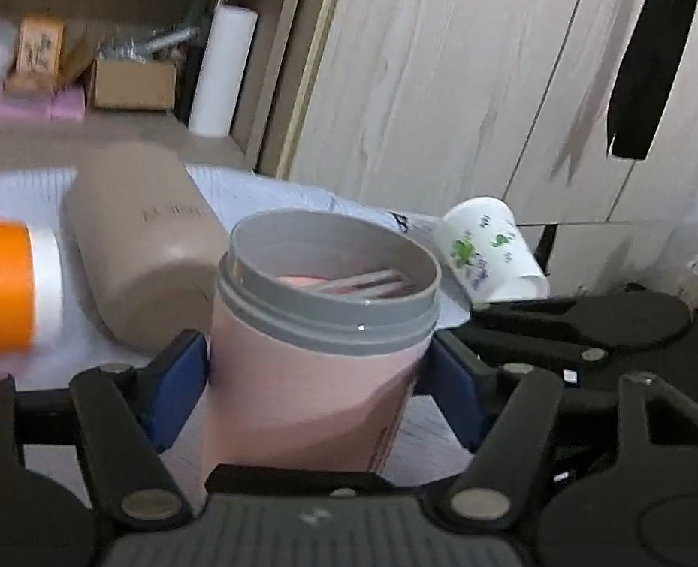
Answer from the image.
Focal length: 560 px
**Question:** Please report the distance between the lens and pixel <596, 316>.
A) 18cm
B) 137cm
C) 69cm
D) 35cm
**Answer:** A

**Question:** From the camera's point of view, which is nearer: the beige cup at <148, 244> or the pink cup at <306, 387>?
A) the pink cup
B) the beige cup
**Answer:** A

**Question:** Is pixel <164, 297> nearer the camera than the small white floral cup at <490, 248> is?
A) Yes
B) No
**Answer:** A

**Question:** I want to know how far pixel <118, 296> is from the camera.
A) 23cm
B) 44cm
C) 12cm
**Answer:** A

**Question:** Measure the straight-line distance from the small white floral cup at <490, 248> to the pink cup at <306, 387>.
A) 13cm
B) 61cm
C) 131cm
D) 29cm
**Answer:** D

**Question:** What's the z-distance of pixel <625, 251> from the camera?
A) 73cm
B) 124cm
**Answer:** B

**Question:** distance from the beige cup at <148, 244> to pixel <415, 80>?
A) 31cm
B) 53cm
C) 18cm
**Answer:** B

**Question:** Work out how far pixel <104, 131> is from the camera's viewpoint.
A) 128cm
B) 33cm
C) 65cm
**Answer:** C

